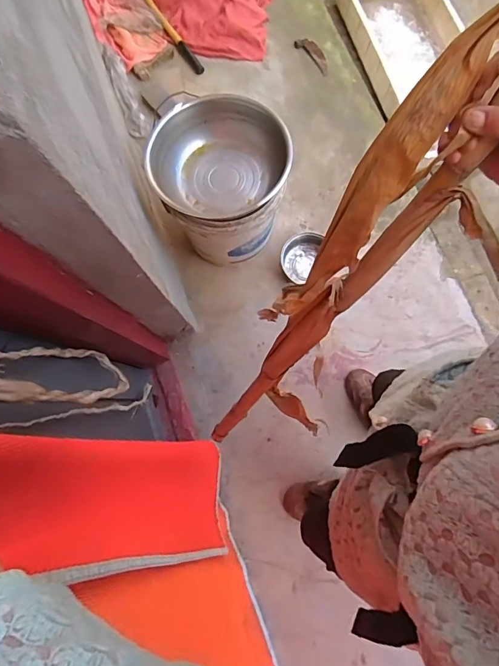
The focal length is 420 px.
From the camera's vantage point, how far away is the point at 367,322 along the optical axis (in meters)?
1.220

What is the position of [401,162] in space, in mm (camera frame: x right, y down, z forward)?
(135, -152, 341)

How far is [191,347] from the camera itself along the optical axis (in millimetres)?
1271

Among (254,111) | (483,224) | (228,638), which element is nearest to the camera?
(483,224)

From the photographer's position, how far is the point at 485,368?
30.0 cm

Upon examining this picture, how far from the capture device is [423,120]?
12.44 inches

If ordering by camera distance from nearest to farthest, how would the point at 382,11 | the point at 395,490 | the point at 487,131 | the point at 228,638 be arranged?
the point at 487,131, the point at 395,490, the point at 228,638, the point at 382,11

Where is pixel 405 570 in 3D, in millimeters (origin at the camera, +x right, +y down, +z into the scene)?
(101, 143, 279)

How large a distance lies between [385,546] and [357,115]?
1327mm

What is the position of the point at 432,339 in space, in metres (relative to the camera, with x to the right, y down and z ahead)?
(0.568, 0.000, 1.250)

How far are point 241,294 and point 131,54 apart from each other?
91.7 centimetres

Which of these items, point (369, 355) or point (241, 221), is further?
point (369, 355)

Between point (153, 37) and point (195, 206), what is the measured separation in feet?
2.741

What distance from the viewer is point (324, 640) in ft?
3.676

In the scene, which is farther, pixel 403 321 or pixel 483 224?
pixel 403 321

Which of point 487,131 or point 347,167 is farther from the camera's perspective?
point 347,167

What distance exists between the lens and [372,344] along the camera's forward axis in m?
1.237

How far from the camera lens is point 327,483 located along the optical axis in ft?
3.758

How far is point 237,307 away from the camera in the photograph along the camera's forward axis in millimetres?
1263

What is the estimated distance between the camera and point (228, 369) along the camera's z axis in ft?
4.105

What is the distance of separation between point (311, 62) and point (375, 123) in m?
0.324

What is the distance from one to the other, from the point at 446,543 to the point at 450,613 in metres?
0.032

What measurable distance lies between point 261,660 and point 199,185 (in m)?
1.102
